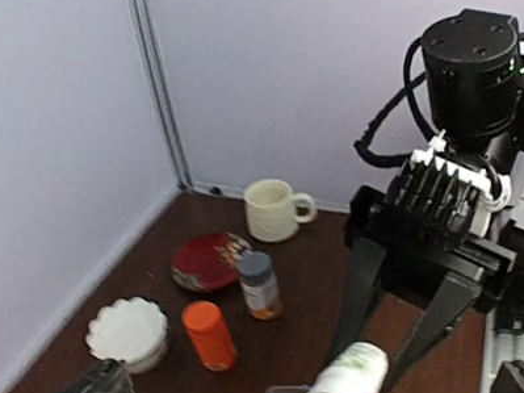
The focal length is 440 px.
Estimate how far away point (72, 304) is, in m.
0.730
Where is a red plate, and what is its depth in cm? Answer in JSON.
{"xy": [205, 262], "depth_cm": 80.2}
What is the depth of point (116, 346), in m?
0.623
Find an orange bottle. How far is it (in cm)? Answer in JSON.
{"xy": [205, 321], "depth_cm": 55.5}
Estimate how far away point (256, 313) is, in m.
0.674
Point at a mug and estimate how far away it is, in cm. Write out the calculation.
Position in the image: (272, 203)
Edges: (246, 215), (314, 203)
Apparent span = √((314 − 246)² + (215 − 203)²) = 69 px
Real span ≈ 13.4 cm
Distance from the camera = focal length × real span / apparent span = 440 × 13.4 / 69 = 85.4 cm
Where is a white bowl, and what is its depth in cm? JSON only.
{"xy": [129, 330], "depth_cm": 64.7}
